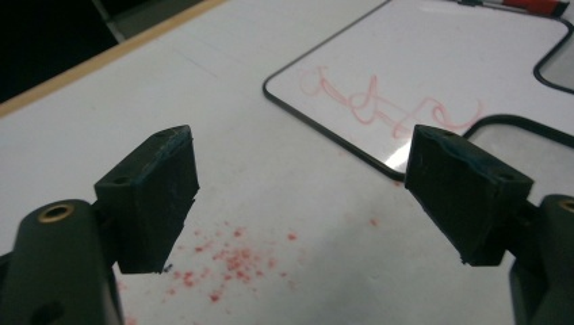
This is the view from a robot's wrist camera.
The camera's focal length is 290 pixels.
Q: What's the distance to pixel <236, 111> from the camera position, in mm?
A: 338 millimeters
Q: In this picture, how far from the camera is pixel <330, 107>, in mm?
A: 336 millimeters
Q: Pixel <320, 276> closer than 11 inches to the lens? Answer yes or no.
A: yes
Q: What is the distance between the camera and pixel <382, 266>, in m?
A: 0.186 meters
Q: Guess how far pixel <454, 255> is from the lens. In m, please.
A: 0.202 meters
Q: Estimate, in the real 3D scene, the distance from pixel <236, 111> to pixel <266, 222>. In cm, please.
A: 17.2 centimeters
